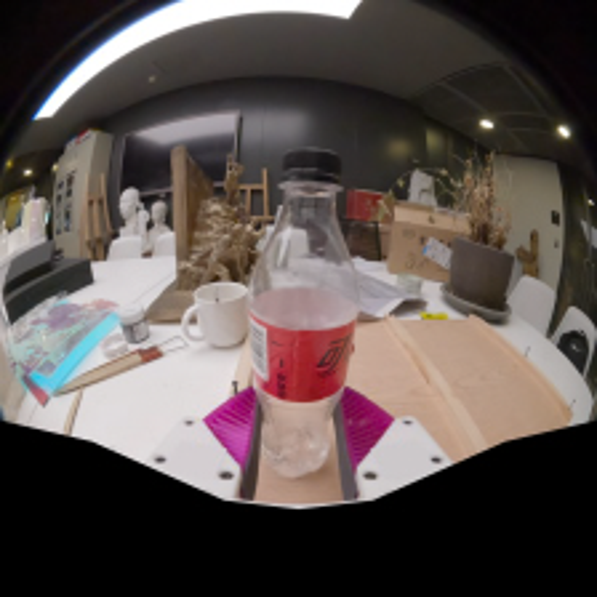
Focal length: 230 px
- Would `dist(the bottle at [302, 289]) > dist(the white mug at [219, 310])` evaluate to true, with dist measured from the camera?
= no
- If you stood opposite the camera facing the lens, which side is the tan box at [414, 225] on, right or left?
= left
